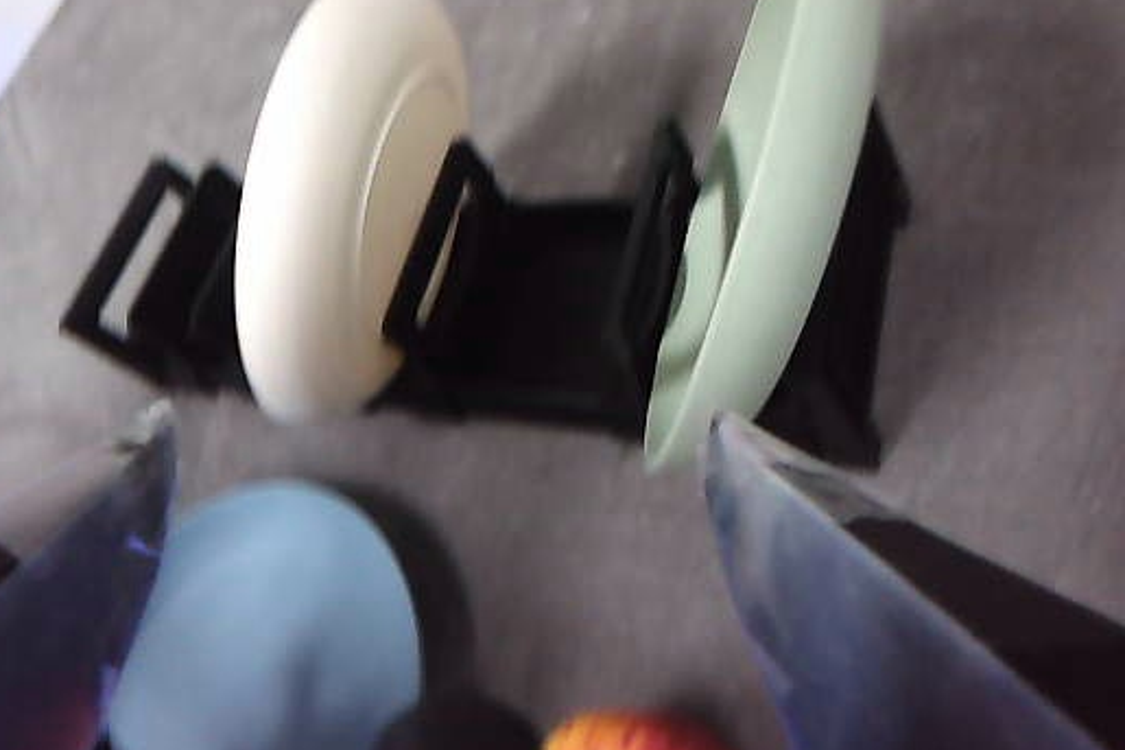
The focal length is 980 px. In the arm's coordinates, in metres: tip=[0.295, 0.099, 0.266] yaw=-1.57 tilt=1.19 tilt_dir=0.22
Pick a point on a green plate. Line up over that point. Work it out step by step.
Green plate: at (778, 167)
Where the gripper would land: below the picture
Gap right in the picture ≈ 0.051 m
Gap up in the picture ≈ 0.104 m
Picture right, in the arm's axes = (cos(yaw), sin(yaw)) = (cos(-1.57), sin(-1.57)) = (0.001, -1.000)
Picture up, in the arm's axes = (-sin(yaw), cos(yaw)) = (1.000, 0.001)
Move = gap right · picture right + gap up · picture up = 0.051 · (0.001, -1.000) + 0.104 · (1.000, 0.001) = (0.104, -0.051) m
Goal = tip + move = (0.295, 0.099) + (0.104, -0.051) = (0.399, 0.048) m
Length of the move = √(0.104² + (-0.051)²) = 0.116 m
Lined up before moving (within 0.02 m)? 0.116 ≥ 0.02, so no
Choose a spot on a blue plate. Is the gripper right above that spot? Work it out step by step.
Blue plate: at (276, 657)
Where the gripper would land: below the picture
Gap right in the picture ≈ -0.213 m
Gap up in the picture ≈ 0.095 m
Picture right, in the arm's axes = (cos(yaw), sin(yaw)) = (cos(-1.57), sin(-1.57)) = (0.001, -1.000)
Picture up, in the arm's axes = (-sin(yaw), cos(yaw)) = (1.000, 0.001)
Move = gap right · picture right + gap up · picture up = -0.213 · (0.001, -1.000) + 0.095 · (1.000, 0.001) = (0.095, 0.213) m
Goal = tip + move = (0.295, 0.099) + (0.095, 0.213) = (0.390, 0.312) m
Length of the move = √(0.095² + 0.213²) = 0.233 m
Lined up (within 0.02 m)? 0.233 ≥ 0.02, so no
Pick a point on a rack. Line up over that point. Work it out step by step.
Rack: at (538, 309)
Where the gripper would land: below the picture
Gap right in the picture ≈ -0.073 m
Gap up in the picture ≈ 0.228 m
Picture right, in the arm's axes = (cos(yaw), sin(yaw)) = (cos(-1.57), sin(-1.57)) = (0.001, -1.000)
Picture up, in the arm's axes = (-sin(yaw), cos(yaw)) = (1.000, 0.001)
Move = gap right · picture right + gap up · picture up = -0.073 · (0.001, -1.000) + 0.228 · (1.000, 0.001) = (0.228, 0.073) m
Goal = tip + move = (0.295, 0.099) + (0.228, 0.073) = (0.523, 0.172) m
Length of the move = √(0.228² + 0.073²) = 0.239 m
Lined up before moving (within 0.02 m)? 0.239 ≥ 0.02, so no
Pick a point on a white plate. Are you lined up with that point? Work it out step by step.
White plate: at (339, 197)
Where the gripper would land: below the picture
Gap right in the picture ≈ -0.090 m
Gap up in the picture ≈ 0.178 m
Picture right, in the arm's axes = (cos(yaw), sin(yaw)) = (cos(-1.57), sin(-1.57)) = (0.001, -1.000)
Picture up, in the arm's axes = (-sin(yaw), cos(yaw)) = (1.000, 0.001)
Move = gap right · picture right + gap up · picture up = -0.090 · (0.001, -1.000) + 0.178 · (1.000, 0.001) = (0.178, 0.090) m
Goal = tip + move = (0.295, 0.099) + (0.178, 0.090) = (0.473, 0.189) m
Length of the move = √(0.178² + 0.090²) = 0.199 m
Lined up (within 0.02 m)? 0.199 ≥ 0.02, so no
